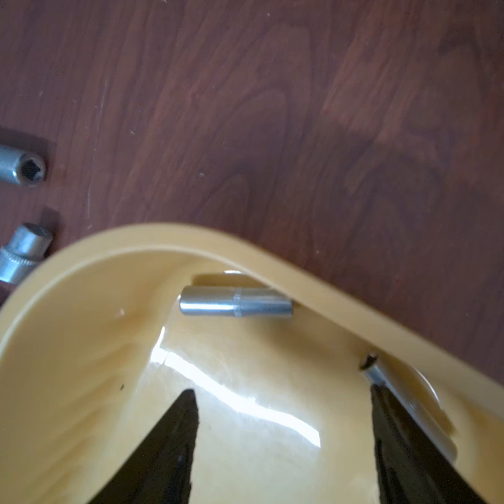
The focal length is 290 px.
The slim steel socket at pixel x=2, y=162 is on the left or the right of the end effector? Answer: left
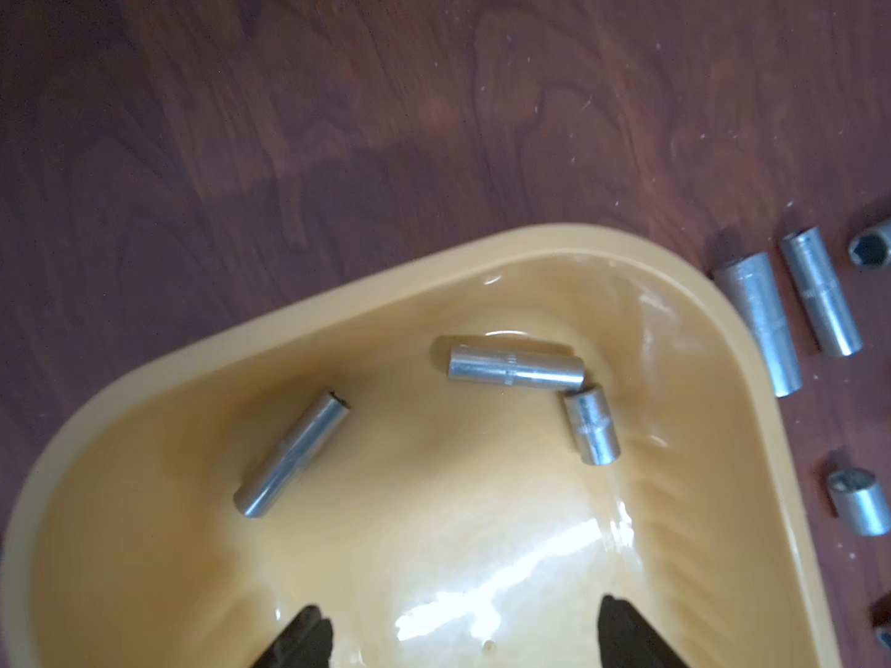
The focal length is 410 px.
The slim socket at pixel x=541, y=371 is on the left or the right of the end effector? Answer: right
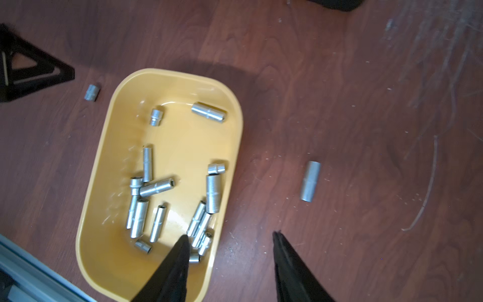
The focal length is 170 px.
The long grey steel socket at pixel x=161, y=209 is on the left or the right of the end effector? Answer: left
